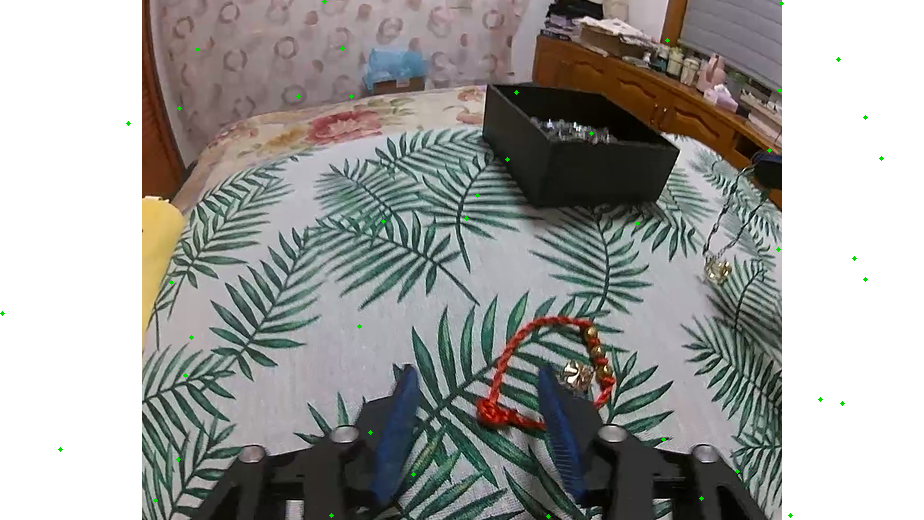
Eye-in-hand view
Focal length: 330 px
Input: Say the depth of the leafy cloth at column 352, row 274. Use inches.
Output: 7.0 inches
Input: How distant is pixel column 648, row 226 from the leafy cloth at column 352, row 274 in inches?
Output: 8.5 inches
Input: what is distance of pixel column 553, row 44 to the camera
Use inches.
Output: 69.6 inches
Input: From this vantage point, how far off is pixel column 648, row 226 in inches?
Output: 8.9 inches
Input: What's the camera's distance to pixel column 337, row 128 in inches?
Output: 39.5 inches
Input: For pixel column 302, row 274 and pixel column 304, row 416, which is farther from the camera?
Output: pixel column 302, row 274
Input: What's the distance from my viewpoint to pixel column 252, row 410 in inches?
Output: 4.7 inches
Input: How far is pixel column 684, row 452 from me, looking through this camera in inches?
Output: 4.3 inches
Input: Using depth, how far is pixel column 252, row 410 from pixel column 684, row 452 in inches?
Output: 8.2 inches
